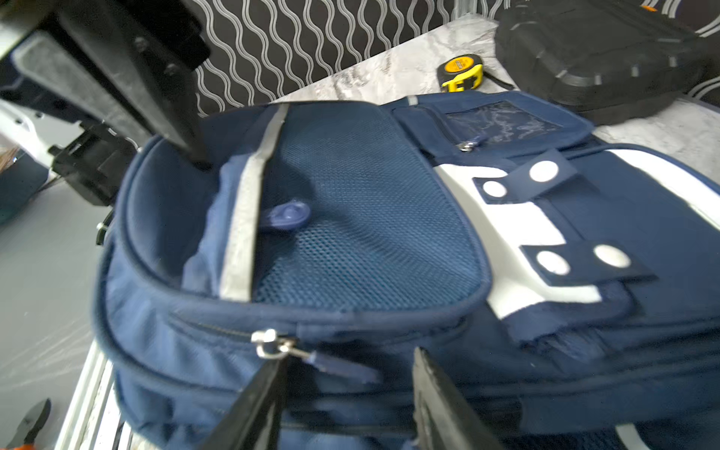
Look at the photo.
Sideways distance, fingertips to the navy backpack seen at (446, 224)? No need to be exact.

Right by 0.05 metres.

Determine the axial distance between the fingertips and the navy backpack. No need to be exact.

0.06 metres.

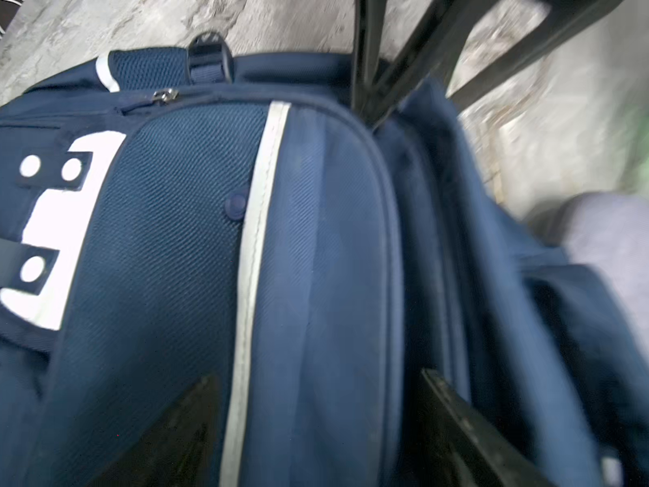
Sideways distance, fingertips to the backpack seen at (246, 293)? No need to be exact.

Left by 0.03 metres.

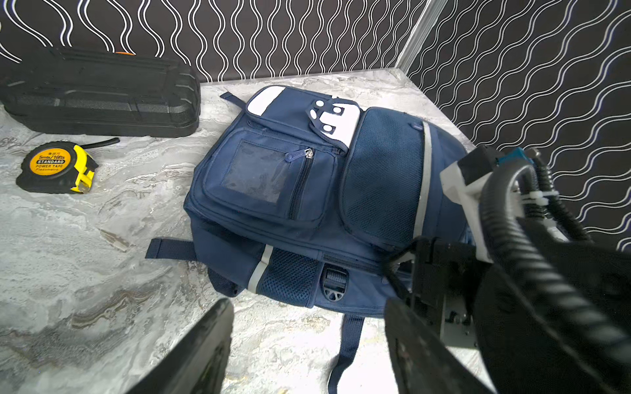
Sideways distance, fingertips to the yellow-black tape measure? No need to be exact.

Left by 0.35 metres.

